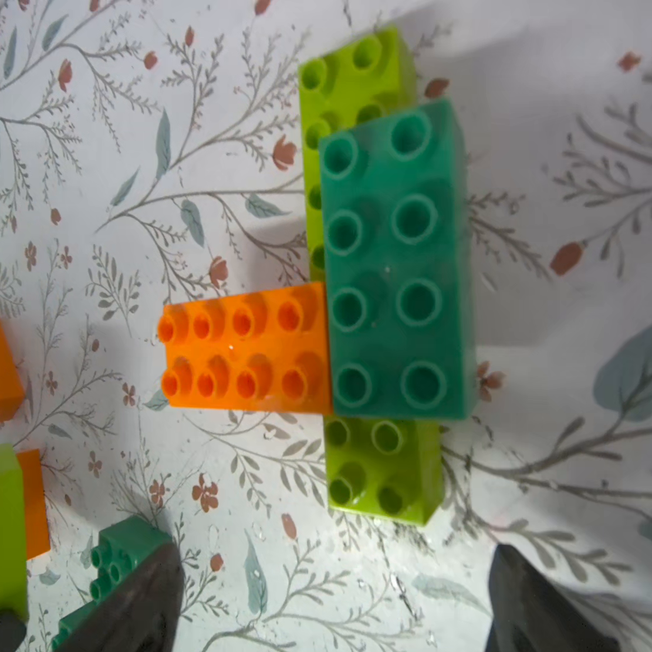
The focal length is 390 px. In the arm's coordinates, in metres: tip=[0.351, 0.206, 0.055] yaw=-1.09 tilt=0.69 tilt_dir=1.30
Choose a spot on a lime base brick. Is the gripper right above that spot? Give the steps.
Lime base brick: at (382, 456)
Going straight down, the gripper lands at: (405, 507)
Error right in the image ≈ 0.002 m
Error up in the image ≈ 0.021 m
Image right, in the arm's axes = (cos(yaw), sin(yaw)) = (cos(-1.09), sin(-1.09)) = (0.462, -0.887)
Image up, in the arm's axes = (-sin(yaw), cos(yaw)) = (0.887, 0.462)
Move = error right × image right + error up × image up = 0.002 × (0.462, -0.887) + 0.021 × (0.887, 0.462) = (0.020, 0.008) m
Goal = tip + move = (0.351, 0.206) + (0.020, 0.008) = (0.371, 0.214) m
Length of the move = √(0.020² + 0.008²) = 0.022 m
Lined up (within 0.02 m)? 0.022 ≥ 0.02, so no
